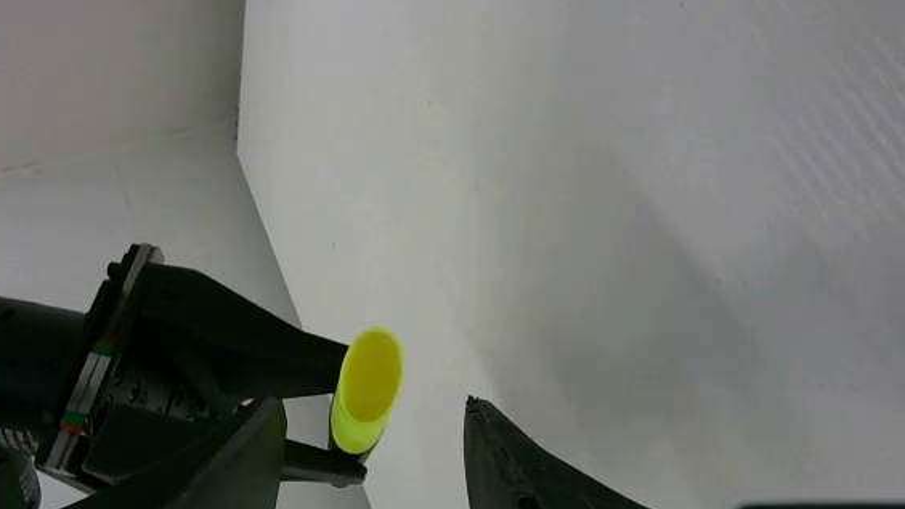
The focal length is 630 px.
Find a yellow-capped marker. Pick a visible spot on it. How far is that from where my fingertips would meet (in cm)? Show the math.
Where the fingertips would meet: pixel (369, 411), depth ≈ 14.9 cm
Yellow-capped marker: pixel (371, 365), depth ≈ 16.0 cm
Ahead = object depth − fingertip depth = 16.0 − 14.9 = 1.1 cm
Right of the fingertips ≈ 0.0 cm
Down from the fingertips ≈ -1.0 cm
Distance = √(ahead² + right² + down²) = √(1.1² + 0.0² + (-1.0)²) = 1.5 cm
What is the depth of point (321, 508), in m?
0.784
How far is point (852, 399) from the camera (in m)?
0.189
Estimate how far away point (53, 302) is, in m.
0.790
